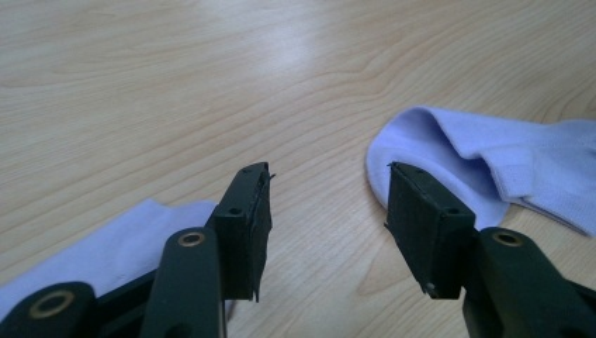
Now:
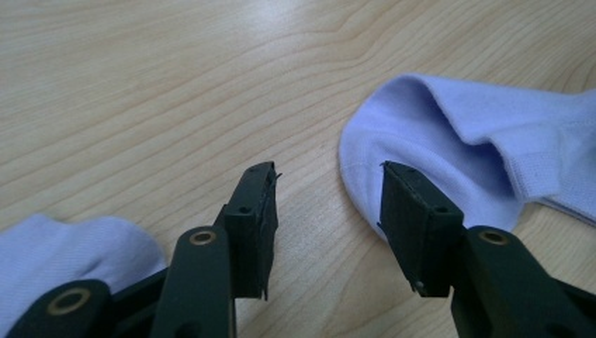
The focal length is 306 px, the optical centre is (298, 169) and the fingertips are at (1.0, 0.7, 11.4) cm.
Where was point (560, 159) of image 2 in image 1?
[534, 171]
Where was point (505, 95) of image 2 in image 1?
[493, 123]
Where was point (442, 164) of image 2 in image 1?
[445, 173]
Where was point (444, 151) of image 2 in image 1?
[447, 164]
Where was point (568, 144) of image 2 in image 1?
[542, 161]
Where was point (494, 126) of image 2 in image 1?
[484, 145]
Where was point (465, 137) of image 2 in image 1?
[462, 153]
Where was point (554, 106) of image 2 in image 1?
[531, 132]
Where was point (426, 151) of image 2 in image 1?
[433, 163]
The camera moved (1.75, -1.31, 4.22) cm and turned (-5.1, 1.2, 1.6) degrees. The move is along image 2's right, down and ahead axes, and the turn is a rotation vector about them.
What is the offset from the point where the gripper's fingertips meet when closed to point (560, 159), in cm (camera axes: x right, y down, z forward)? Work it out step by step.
Same point in image 1: (534, 171)
Lens distortion: small
Corrected for the turn = (534, 171) rotated by (5.1, -1.2, -1.6) degrees = (525, 137)
Disparity in x = 525 - 560 = -35 px
Pixels from centre = 525 - 298 = 227 px
Depth = (focal length * move right - pixels from centre * move ahead) / disparity = (306 * 1.75 - 227 * 4.22) / (-35) = (535.5 - 957.94) / (-35) = -422.44 / (-35) = 12.1 cm
Right of the camera = (x - centre x) * depth / focal length = (560 - 298) * 12.1 / 306 = 10.4 cm
Down from the camera = (y - centre y) * depth / focal length = (159 - 169) * 12.1 / 306 = -0.4 cm
From the fingertips = (right, down, depth) - fingertips = (10.4, -0.4, 12.1) - (1.0, 0.7, 11.4) = (9.4, -1.1, 0.7) cm
Is that point where the fingertips would close? no
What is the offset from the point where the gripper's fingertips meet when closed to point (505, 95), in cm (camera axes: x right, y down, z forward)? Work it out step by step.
Same point in image 1: (493, 123)
Lens distortion: small
Corrected for the turn = (493, 123) rotated by (5.1, -1.2, -1.6) degrees = (486, 90)
Disparity in x = 486 - 505 = -19 px
Pixels from centre = 486 - 298 = 188 px
Depth = (focal length * move right - pixels from centre * move ahead) / disparity = (306 * 1.75 - 188 * 4.22) / (-19) = (535.5 - 793.36) / (-19) = -257.86 / (-19) = 13.6 cm
Right of the camera = (x - centre x) * depth / focal length = (505 - 298) * 13.6 / 306 = 9.2 cm
Down from the camera = (y - centre y) * depth / focal length = (95 - 169) * 13.6 / 306 = -3.3 cm
From the fingertips = (right, down, depth) - fingertips = (9.2, -3.3, 13.6) - (1.0, 0.7, 11.4) = (8.2, -4.0, 2.2) cm
Is that point where the fingertips would close? no
